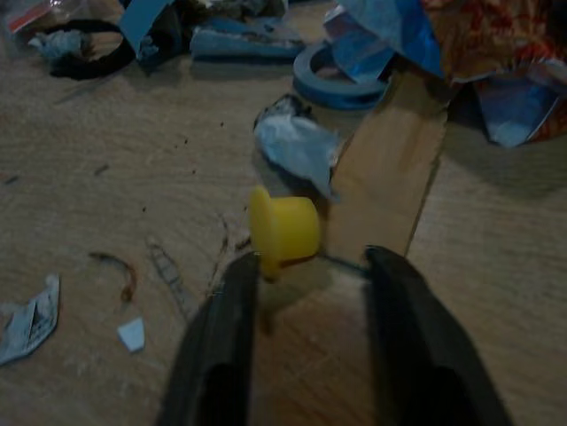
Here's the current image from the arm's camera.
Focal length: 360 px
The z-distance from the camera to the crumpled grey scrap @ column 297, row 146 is 13 cm.
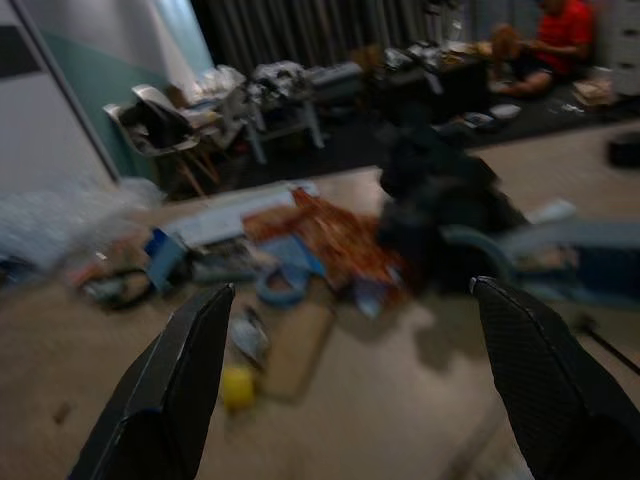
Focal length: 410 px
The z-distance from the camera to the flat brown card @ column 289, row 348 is 29 cm.
